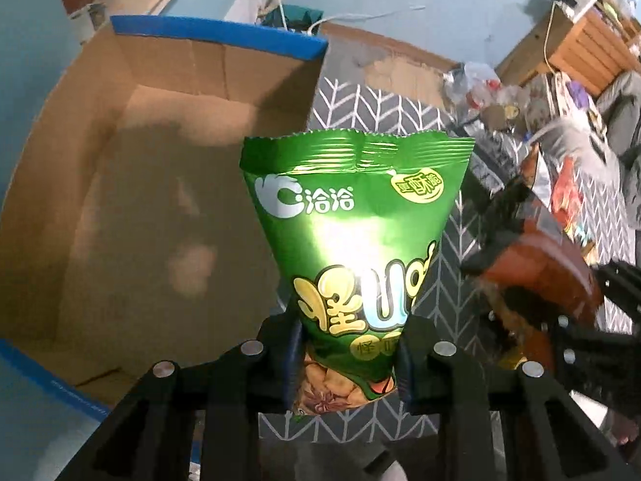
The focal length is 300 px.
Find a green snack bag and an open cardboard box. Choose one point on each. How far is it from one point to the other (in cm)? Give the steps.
Green snack bag: pixel (355, 223), depth ≈ 7.7 cm
Open cardboard box: pixel (119, 189), depth ≈ 22.8 cm
Difference across the image ≈ 22.3 cm
Depth difference = 22.8 - 7.7 = 15.1 cm
Total distance = √(difference across the image² + depth difference²) = √(22.3² + 15.1²) = 26.9 cm
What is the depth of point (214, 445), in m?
0.044
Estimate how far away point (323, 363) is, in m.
0.091
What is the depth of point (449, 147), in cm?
8.9
